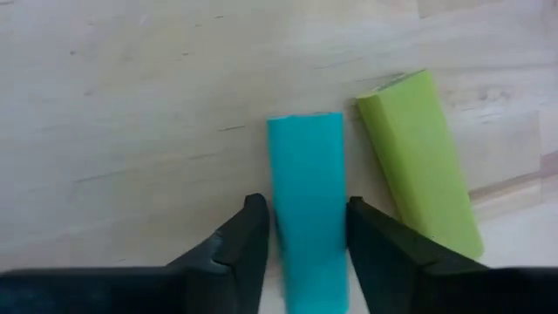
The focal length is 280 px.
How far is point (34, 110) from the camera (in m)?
0.088
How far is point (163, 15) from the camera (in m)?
0.087
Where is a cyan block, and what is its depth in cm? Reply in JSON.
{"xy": [304, 201], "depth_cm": 8.8}
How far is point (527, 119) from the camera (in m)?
0.108
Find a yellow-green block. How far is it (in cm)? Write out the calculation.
Position in the image: (418, 157)
Edge pixels: (389, 187), (458, 161)
Size in the image = sqrt((458 - 389)**2 + (187 - 161)**2) = 74 px
Physical size ~ 2.4 cm
Depth = focal length * physical size / size in the image = 280 * 2.4 / 74 = 9.1 cm
